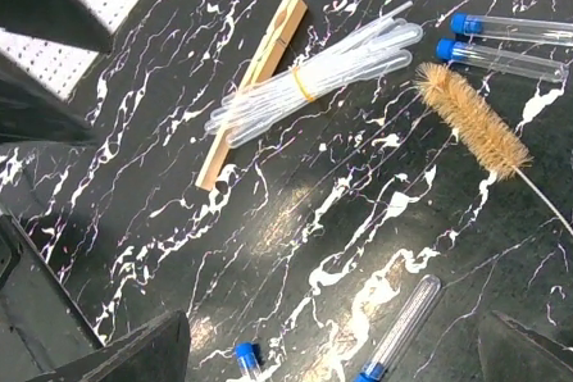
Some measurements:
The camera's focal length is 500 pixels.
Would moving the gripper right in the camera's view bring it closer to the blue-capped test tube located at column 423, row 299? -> Yes.
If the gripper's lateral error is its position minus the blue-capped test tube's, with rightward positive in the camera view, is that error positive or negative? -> Negative.
